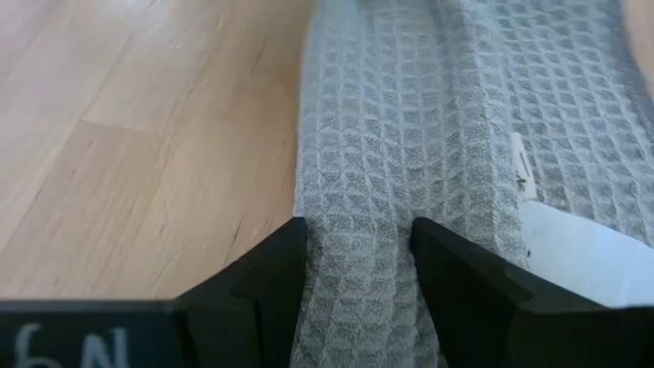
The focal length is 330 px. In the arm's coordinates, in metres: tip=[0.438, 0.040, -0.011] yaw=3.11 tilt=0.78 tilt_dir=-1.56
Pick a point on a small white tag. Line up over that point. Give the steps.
Small white tag: pixel (525, 180)
Going straight down, the gripper lands at: (357, 241)
Error right in the picture ≈ 0.065 m
Error up in the picture ≈ 0.025 m
Picture right, in the arm's axes = (cos(yaw), sin(yaw)) = (cos(3.11), sin(3.11)) = (-1.000, 0.032)
Picture up, in the arm's axes = (-sin(yaw), cos(yaw)) = (-0.032, -1.000)
Move = error right × picture right + error up × picture up = 0.065 × (-1.000, 0.032) + 0.025 × (-0.032, -1.000) = (-0.066, -0.023) m
Goal = tip + move = (0.438, 0.040) + (-0.066, -0.023) = (0.372, 0.017) m
Distance to move = √((-0.066)² + (-0.023)²) = 0.070 m
Already lined up (within 0.02 m)? 0.070 ≥ 0.02, so no
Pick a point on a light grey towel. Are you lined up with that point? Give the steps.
Light grey towel: pixel (439, 75)
Going straight down, the gripper lands at: (357, 241)
Error right in the picture ≈ 0.037 m
Error up in the picture ≈ 0.071 m
Picture right, in the arm's axes = (cos(yaw), sin(yaw)) = (cos(3.11), sin(3.11)) = (-1.000, 0.032)
Picture up, in the arm's axes = (-sin(yaw), cos(yaw)) = (-0.032, -1.000)
Move = error right × picture right + error up × picture up = 0.037 × (-1.000, 0.032) + 0.071 × (-0.032, -1.000) = (-0.039, -0.070) m
Goal = tip + move = (0.438, 0.040) + (-0.039, -0.070) = (0.399, -0.030) m
Distance to move = √((-0.039)² + (-0.070)²) = 0.080 m
Lined up (within 0.02 m)? 0.080 ≥ 0.02, so no
